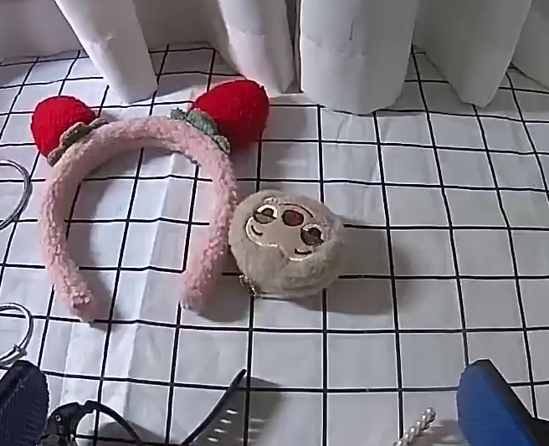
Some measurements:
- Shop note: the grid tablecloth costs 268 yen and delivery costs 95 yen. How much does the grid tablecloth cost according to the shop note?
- 268 yen
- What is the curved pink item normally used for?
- It is worn on the head to hold hair back or as a decoration.
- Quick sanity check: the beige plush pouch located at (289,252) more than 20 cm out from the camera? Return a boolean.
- true
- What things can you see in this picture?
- There is a pink fluffy headband with red strawberry-like decorations, a round beige plush item with a face, some dark and silver items at the edges, and a white cloth with a black grid.
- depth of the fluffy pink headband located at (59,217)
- The fluffy pink headband located at (59,217) sits about 35.2 cm away.
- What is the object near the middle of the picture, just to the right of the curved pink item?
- It is a round, beige, furry item with a cartoon-like face, which looks like a small plush pouch.
